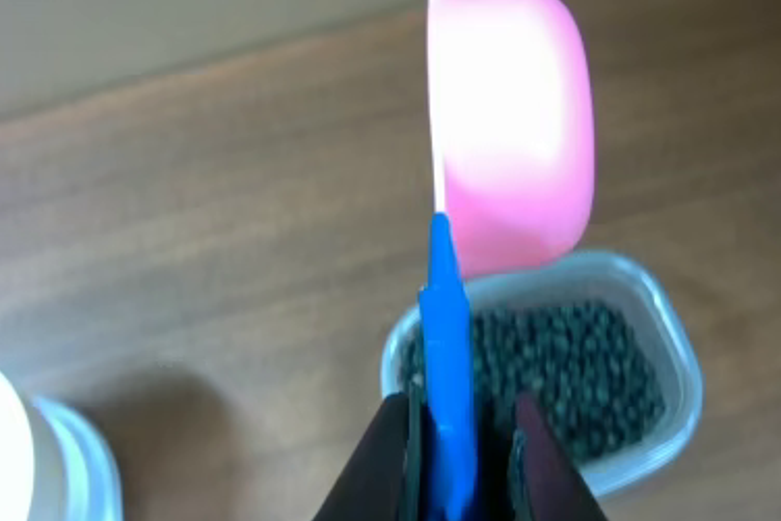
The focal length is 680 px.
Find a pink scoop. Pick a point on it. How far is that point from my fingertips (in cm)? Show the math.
Where the fingertips would meet: pixel (465, 428), depth ≈ 9.5 cm
Pink scoop: pixel (507, 71), depth ≈ 13.3 cm
Forward = object depth − fingertip depth = 13.3 − 9.5 = 3.8 cm
Right of the fingertips ≈ 0.8 cm
Down from the fingertips ≈ -5.6 cm
Total distance = √(forward² + right² + down²) = √(3.8² + 0.8² + (-5.6)²) = 6.8 cm
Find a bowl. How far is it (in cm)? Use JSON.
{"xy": [595, 275], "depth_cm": 38.1}
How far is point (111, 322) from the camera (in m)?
0.46
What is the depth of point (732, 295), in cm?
43.6
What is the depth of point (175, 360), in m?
0.44
